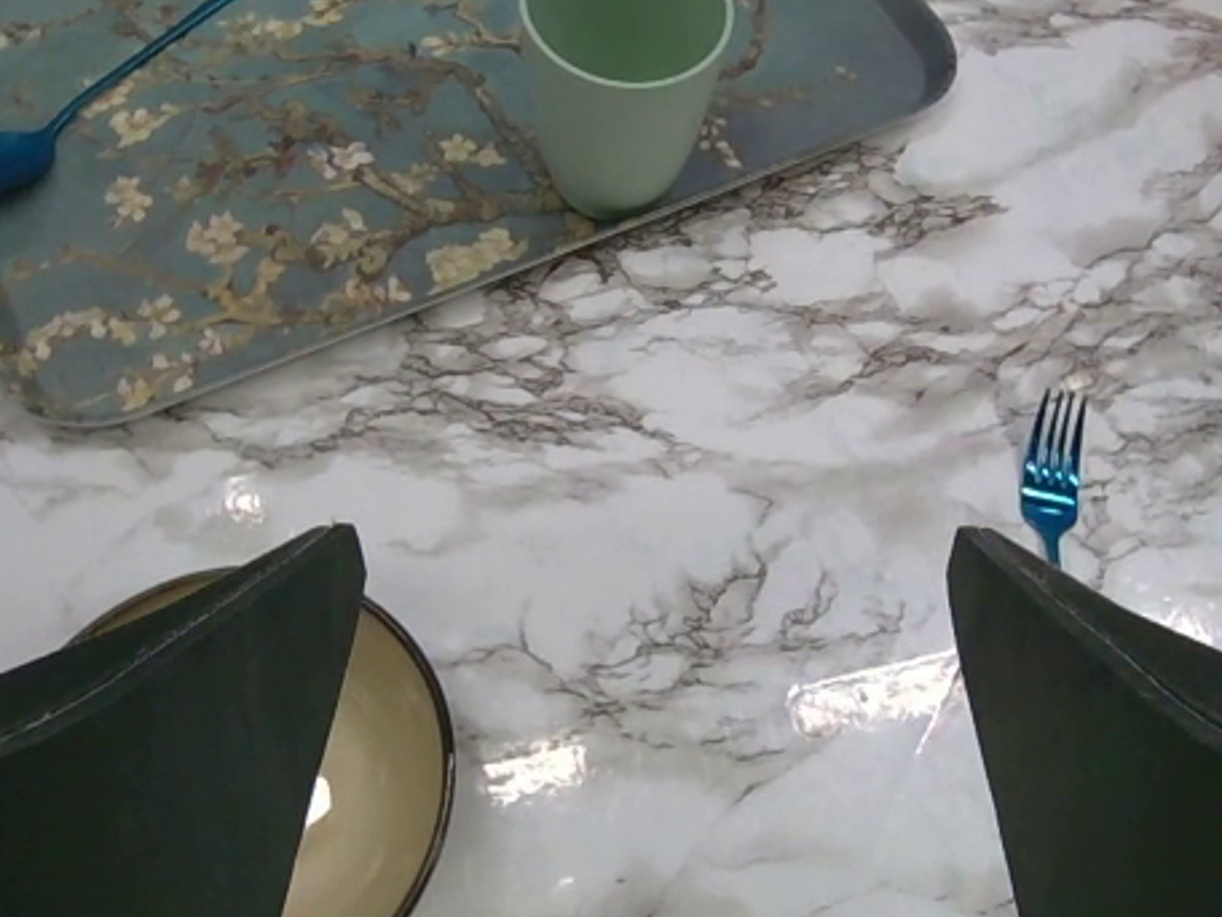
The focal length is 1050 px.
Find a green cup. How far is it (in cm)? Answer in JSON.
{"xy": [623, 6], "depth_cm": 41.5}
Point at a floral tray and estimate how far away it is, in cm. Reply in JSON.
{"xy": [320, 170], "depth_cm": 46.0}
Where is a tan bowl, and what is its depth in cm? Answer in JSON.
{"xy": [384, 784], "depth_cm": 35.1}
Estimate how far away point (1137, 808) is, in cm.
8.8
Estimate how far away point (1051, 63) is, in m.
0.54
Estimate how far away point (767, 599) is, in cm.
40.2
